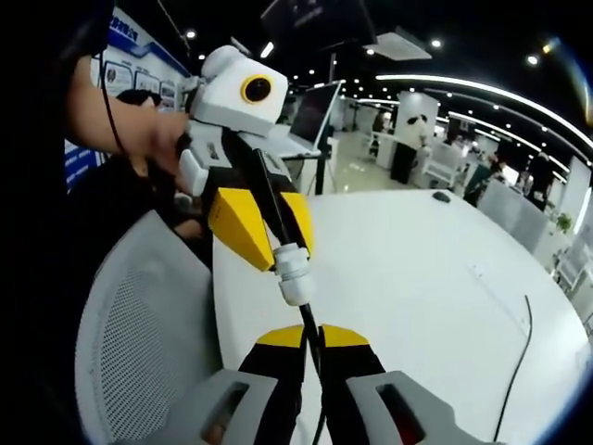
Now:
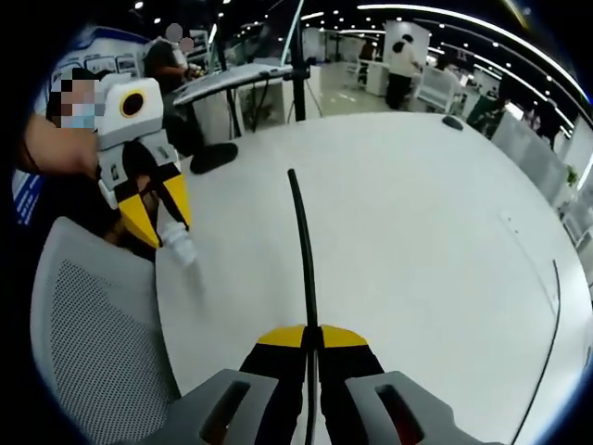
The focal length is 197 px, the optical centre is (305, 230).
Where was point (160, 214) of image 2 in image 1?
[217, 242]
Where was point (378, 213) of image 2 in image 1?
[369, 262]
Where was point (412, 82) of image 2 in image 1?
[418, 156]
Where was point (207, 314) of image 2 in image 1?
[256, 306]
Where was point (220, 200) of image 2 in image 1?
hidden
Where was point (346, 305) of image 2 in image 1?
[345, 308]
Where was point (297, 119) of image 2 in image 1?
[316, 193]
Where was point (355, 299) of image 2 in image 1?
[351, 306]
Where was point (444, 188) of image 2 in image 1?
[420, 248]
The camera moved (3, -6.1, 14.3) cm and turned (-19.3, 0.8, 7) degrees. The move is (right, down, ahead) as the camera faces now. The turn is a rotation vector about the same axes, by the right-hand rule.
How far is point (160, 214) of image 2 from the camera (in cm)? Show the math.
Same point in image 1: (217, 242)
Lens distortion: too large to triangulate
Depth by eye ≈ 26.3 cm
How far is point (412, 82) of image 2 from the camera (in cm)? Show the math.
Same point in image 1: (418, 156)
Lens distortion: too large to triangulate
Depth by eye ≈ 211.9 cm
